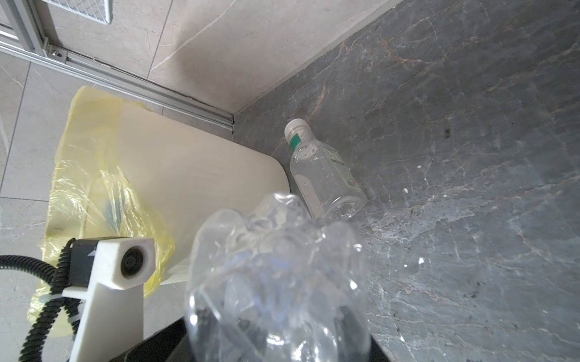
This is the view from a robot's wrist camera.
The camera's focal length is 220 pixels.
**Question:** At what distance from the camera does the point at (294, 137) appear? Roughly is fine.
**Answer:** roughly 34 cm

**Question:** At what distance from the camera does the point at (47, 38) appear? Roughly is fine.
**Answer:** roughly 43 cm

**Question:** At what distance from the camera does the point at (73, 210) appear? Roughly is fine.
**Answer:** roughly 20 cm

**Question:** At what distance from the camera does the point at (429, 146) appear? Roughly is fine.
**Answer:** roughly 24 cm

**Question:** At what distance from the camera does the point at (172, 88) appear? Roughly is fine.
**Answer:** roughly 57 cm

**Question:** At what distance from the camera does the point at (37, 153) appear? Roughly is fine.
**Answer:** roughly 43 cm

